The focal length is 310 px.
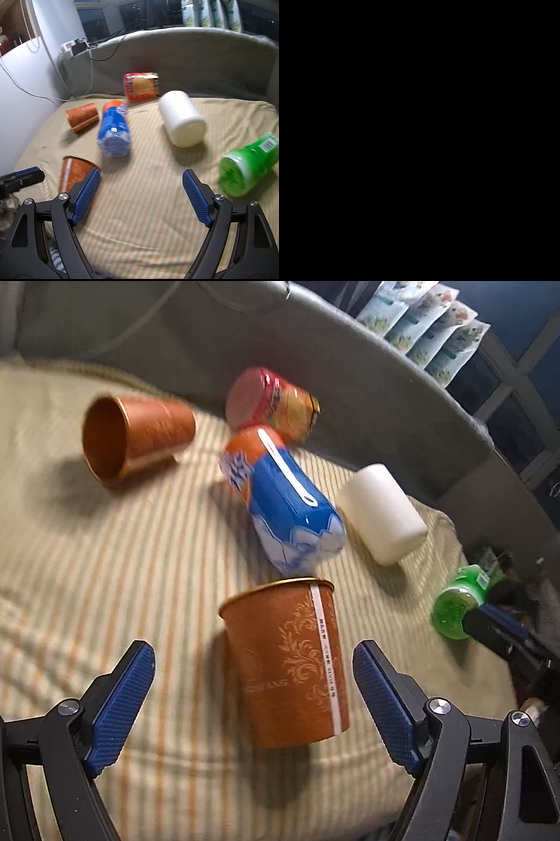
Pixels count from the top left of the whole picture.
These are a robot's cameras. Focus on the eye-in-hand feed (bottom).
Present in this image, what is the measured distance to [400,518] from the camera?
301 millimetres

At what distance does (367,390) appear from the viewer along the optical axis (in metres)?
0.40

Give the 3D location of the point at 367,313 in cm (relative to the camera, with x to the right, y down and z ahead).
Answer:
(18.8, -49.6, 45.3)

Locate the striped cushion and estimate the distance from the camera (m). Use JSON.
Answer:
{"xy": [9, 580], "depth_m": 0.136}

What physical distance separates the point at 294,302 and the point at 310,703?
0.42 meters

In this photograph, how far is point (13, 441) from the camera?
0.604ft

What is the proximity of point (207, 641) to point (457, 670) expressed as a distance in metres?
0.29

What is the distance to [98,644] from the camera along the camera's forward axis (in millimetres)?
151

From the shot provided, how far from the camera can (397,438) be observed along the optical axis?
47.4 centimetres

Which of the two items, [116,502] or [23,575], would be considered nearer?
[23,575]

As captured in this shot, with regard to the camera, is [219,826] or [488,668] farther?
[488,668]

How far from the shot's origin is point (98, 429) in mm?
211

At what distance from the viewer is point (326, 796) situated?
0.529 ft

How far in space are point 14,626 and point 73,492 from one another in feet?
0.39

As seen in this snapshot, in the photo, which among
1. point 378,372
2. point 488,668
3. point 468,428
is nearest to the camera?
point 488,668

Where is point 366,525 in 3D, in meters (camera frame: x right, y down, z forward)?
(0.093, -0.038, 0.322)

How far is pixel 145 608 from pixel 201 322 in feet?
1.16

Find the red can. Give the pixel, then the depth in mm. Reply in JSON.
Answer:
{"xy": [270, 401], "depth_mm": 317}

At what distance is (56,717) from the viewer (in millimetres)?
58
